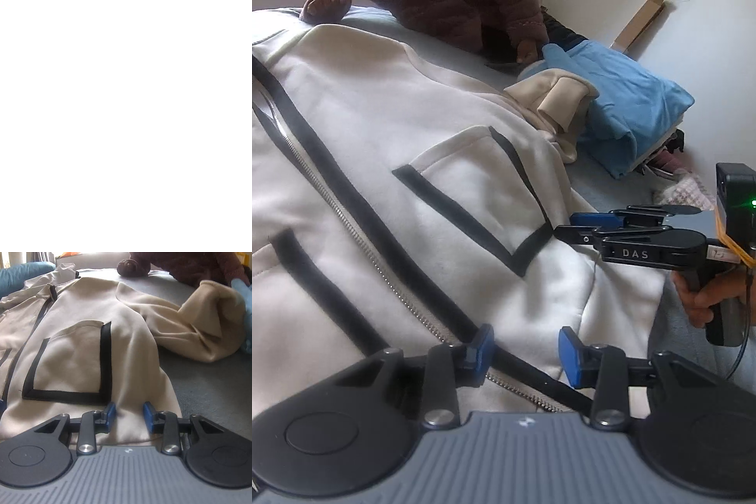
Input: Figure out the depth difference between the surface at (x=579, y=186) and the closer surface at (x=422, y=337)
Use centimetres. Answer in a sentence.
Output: I'd say 23.8 centimeters.
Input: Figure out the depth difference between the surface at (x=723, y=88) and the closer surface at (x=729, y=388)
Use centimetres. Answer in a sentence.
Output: I'd say 95.7 centimeters.
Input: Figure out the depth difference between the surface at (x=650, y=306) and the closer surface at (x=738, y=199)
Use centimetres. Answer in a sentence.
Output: I'd say 10.3 centimeters.
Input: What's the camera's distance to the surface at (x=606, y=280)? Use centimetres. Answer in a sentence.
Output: The camera is 24.8 centimeters from the surface at (x=606, y=280).
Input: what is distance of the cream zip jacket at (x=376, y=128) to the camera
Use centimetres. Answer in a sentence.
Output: It's roughly 22.5 centimeters from the lens.
